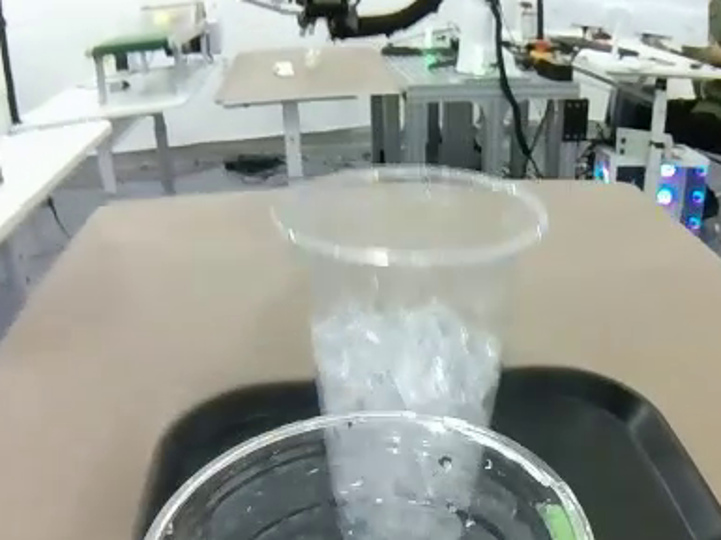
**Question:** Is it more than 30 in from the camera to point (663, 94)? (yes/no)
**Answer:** Yes.

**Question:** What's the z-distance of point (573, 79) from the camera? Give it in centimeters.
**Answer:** Depth: 213.7 cm.

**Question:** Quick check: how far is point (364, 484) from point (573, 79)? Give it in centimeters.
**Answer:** approx 221.7 cm

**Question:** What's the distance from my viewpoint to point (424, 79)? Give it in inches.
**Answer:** I'd say 81.0 in.

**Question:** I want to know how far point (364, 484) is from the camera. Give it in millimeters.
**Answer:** I'd estimate 154 mm.

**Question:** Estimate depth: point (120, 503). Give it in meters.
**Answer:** Roughly 0.306 m.

